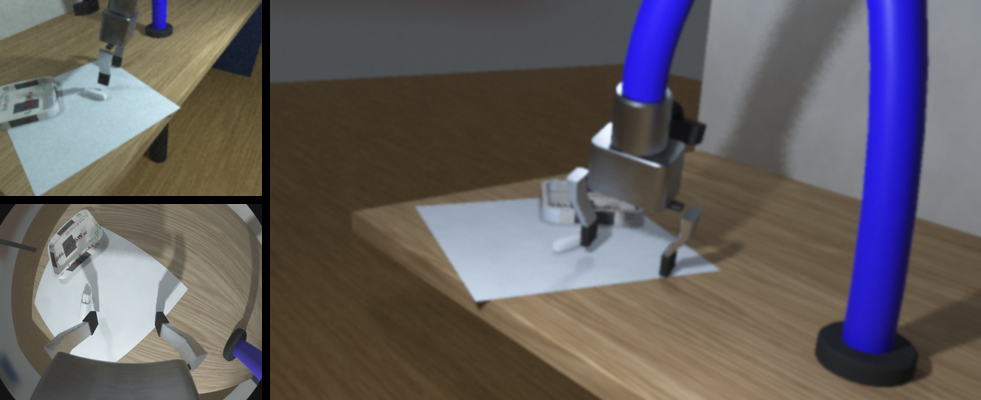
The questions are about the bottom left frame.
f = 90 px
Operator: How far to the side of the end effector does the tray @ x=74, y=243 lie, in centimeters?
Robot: 11.3 centimeters to the left to line up with the tray @ x=74, y=243.
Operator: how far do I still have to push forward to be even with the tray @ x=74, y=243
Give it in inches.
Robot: Something like 2.3 inches.
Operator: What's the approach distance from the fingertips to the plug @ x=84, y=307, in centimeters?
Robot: Still 0.9 centimeters.
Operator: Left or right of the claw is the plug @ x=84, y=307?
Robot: I'd say left.
